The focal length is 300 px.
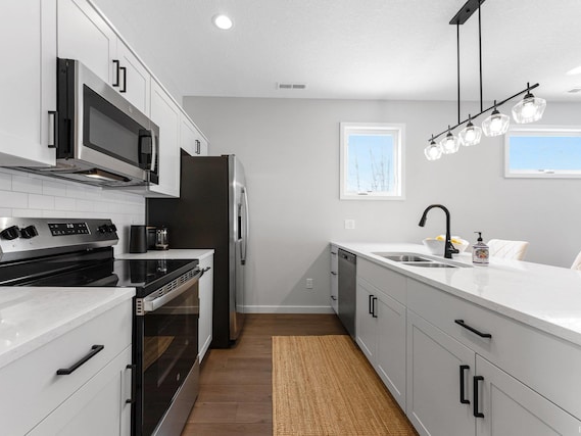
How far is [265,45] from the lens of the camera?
2.52 metres

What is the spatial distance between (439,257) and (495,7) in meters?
1.80

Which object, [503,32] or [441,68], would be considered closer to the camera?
[503,32]

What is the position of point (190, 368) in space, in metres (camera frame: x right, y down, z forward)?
(-0.57, 0.86, 1.66)

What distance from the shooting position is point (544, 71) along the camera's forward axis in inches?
120

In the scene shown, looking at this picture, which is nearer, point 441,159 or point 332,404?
point 332,404

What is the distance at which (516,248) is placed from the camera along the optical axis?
9.24 ft

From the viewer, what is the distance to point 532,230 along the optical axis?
3.75 meters

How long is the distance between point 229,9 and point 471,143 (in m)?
2.04

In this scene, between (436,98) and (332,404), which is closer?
(332,404)

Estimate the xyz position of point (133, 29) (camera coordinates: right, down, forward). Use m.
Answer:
(-1.23, -1.48, 2.25)

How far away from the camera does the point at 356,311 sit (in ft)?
8.32

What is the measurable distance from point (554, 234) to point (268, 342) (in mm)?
3694

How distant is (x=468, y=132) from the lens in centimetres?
227

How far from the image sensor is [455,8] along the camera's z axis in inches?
84.0

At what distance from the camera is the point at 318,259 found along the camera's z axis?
360 cm

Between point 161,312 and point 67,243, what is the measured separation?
2.17 feet

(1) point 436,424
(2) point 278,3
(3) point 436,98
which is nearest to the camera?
(1) point 436,424

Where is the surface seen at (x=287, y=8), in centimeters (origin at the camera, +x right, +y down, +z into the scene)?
(-3, -148, 208)

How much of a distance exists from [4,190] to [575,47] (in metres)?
4.14

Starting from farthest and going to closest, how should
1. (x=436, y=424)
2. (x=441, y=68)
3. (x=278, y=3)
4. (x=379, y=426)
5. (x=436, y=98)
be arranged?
(x=436, y=98), (x=441, y=68), (x=278, y=3), (x=379, y=426), (x=436, y=424)

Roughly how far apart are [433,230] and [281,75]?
2546 mm

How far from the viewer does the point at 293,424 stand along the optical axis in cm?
164
